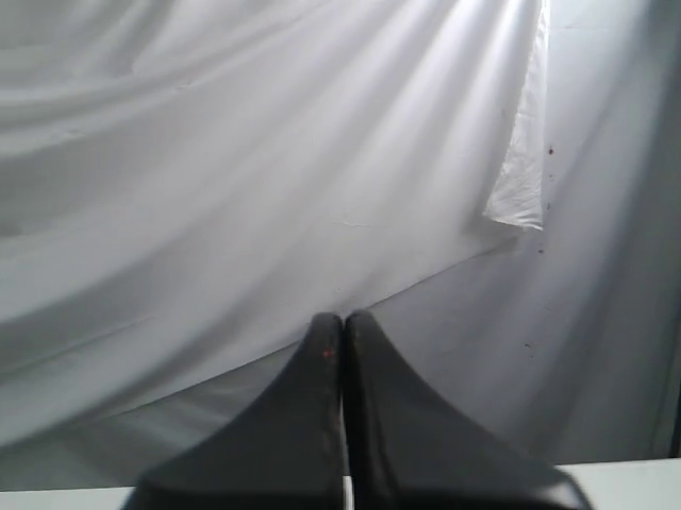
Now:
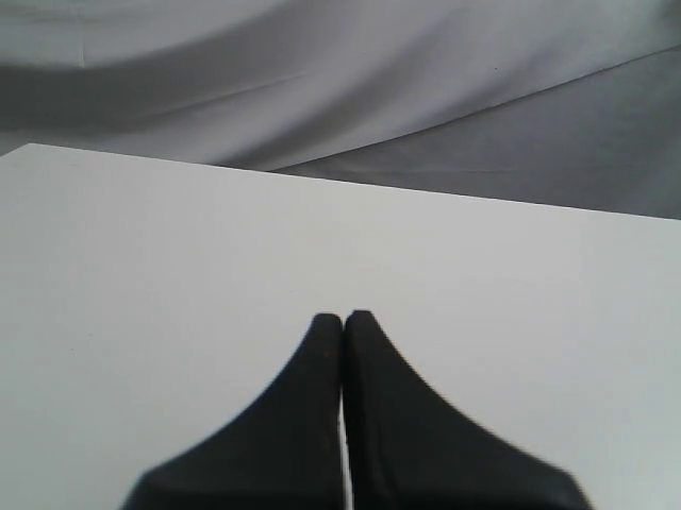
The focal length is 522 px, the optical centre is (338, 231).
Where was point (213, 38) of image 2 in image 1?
[60, 301]
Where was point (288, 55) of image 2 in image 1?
[142, 305]
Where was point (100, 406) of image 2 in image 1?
out of view
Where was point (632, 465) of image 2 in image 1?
out of view
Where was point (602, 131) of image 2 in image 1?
[437, 324]
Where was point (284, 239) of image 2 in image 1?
out of view
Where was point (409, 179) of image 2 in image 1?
hidden
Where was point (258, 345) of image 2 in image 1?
out of view
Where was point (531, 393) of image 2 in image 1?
out of view
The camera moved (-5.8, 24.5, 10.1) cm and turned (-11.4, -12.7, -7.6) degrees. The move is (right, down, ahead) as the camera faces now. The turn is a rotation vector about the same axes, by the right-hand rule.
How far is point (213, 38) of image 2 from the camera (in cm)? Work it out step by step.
Match in image 1: (60, 301)
Lens distortion: small
Without the rotation = (60, 301) rotated by (11.4, 12.7, 7.6) degrees = (195, 168)
Disparity in y = 168 - 38 = 130 px
Pixels from centre = 168 - 231 = -63 px
Depth = (focal length * move down - pixels from centre * move ahead) / disparity = (522 * 24.5 - (-63) * 10.1) / 130 = (12789 - (-636.3)) / 130 = 13425.3 / 130 = 103.3 cm
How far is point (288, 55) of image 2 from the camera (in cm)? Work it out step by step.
Match in image 1: (142, 305)
Lens distortion: small
Without the rotation = (142, 305) rotated by (11.4, 12.7, 7.6) degrees = (265, 182)
Disparity in y = 182 - 55 = 127 px
Pixels from centre = 182 - 231 = -49 px
Depth = (focal length * move down - pixels from centre * move ahead) / disparity = (522 * 24.5 - (-49) * 10.1) / 127 = (12789 - (-494.9)) / 127 = 13283.9 / 127 = 104.6 cm
